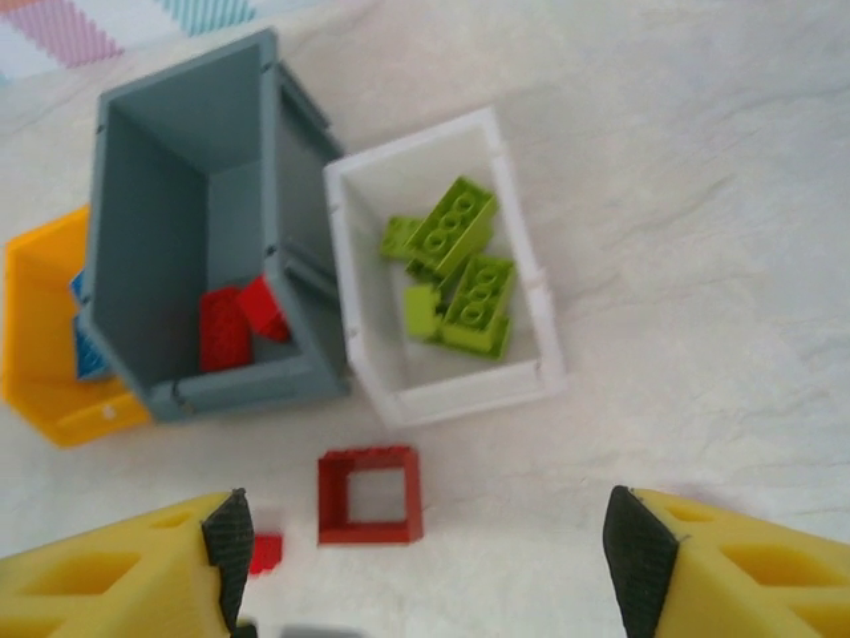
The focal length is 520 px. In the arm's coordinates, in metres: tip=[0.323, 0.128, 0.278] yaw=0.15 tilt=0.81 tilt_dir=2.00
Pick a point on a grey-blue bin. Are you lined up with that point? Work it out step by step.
Grey-blue bin: at (145, 200)
Going straight down, the gripper lands at: (540, 495)
Error right in the picture: about -0.279 m
Error up in the picture: about 0.221 m
Picture right, in the arm's axes = (cos(yaw), sin(yaw)) = (cos(0.15), sin(0.15)) = (0.989, 0.149)
Picture up, in the arm's axes = (-sin(yaw), cos(yaw)) = (-0.149, 0.989)
Move = error right * picture right + error up * picture up = -0.279 * (0.989, 0.149) + 0.221 * (-0.149, 0.989) = (-0.309, 0.177) m
Goal = tip + move = (0.323, 0.128) + (-0.309, 0.177) = (0.014, 0.305) m
Length of the move = sqrt((-0.309)^2 + 0.177^2) = 0.356 m
Lined up (within 0.02 m)? 0.356 >= 0.02, so no
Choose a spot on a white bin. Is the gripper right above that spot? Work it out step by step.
White bin: at (452, 396)
Going straight down, the gripper lands at: (540, 495)
Error right in the picture: about -0.047 m
Error up in the picture: about 0.060 m
Picture right, in the arm's axes = (cos(yaw), sin(yaw)) = (cos(0.15), sin(0.15)) = (0.989, 0.149)
Picture up, in the arm's axes = (-sin(yaw), cos(yaw)) = (-0.149, 0.989)
Move = error right * picture right + error up * picture up = -0.047 * (0.989, 0.149) + 0.060 * (-0.149, 0.989) = (-0.055, 0.052) m
Goal = tip + move = (0.323, 0.128) + (-0.055, 0.052) = (0.268, 0.180) m
Length of the move = sqrt((-0.055)^2 + 0.052^2) = 0.076 m
Lined up (within 0.02 m)? 0.076 >= 0.02, so no
